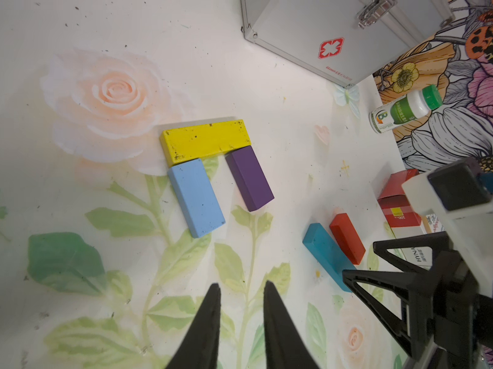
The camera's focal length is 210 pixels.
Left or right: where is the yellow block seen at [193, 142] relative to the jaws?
left

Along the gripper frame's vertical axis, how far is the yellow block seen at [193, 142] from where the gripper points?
up 2.9 centimeters

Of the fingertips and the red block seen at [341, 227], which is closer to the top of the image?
the red block seen at [341, 227]

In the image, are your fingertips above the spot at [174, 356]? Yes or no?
yes

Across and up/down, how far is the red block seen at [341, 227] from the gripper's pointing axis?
right 13.3 centimeters, down 9.5 centimeters

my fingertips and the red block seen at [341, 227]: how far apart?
23.0 centimeters

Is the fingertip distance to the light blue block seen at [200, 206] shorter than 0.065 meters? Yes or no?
no

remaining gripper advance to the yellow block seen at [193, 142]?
12.3 centimeters

